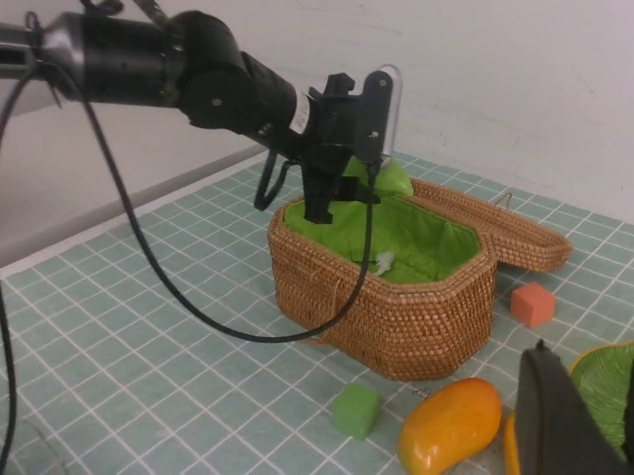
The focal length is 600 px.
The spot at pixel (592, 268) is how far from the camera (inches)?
31.2 inches.

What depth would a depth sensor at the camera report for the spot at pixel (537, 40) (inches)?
33.5 inches, roughly.

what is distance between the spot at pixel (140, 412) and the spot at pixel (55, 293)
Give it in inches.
11.6 inches

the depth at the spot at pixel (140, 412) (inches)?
It's about 25.9 inches away.

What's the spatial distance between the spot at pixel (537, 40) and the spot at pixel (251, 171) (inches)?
Straight line: 22.0 inches.

